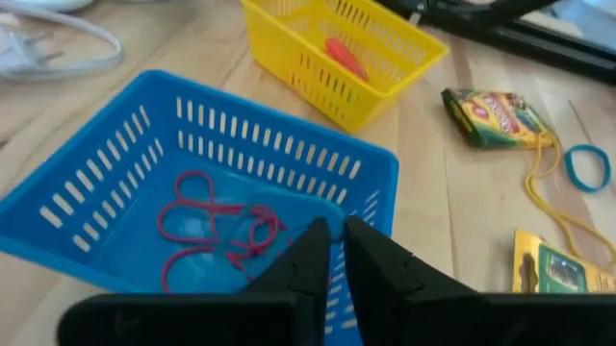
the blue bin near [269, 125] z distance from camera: 7.1 in
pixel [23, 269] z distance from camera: 6.1 in
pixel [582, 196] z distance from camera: 10.9 in
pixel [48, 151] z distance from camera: 7.7 in
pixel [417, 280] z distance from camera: 2.5 in
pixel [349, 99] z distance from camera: 9.1 in
